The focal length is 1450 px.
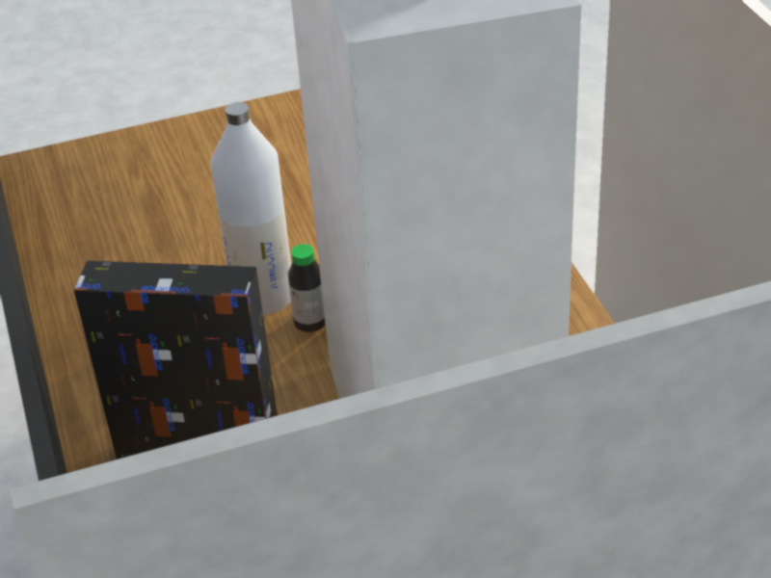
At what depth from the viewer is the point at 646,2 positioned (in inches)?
95.17

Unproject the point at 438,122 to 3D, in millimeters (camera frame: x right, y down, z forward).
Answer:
(48, -148, 1284)

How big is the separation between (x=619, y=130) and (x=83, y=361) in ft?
3.823

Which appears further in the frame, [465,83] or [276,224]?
[276,224]

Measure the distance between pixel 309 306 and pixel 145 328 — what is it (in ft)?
1.178

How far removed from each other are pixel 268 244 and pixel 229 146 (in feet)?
0.502

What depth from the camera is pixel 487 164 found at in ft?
4.349

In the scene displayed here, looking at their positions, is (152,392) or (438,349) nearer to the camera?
(438,349)

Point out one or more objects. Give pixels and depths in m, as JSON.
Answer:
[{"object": "bottle", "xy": [305, 290], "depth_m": 1.923}]

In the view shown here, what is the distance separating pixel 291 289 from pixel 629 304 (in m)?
1.074

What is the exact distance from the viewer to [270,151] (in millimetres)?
1874

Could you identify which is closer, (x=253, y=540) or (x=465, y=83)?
(x=253, y=540)

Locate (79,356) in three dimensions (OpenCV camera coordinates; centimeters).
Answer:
(-41.4, 9.2, 195.8)

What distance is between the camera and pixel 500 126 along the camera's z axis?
51.27 inches

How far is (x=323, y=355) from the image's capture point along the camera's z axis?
1.934 meters

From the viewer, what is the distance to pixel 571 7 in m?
1.240

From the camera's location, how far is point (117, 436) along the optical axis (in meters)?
1.750

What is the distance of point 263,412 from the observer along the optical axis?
5.550ft
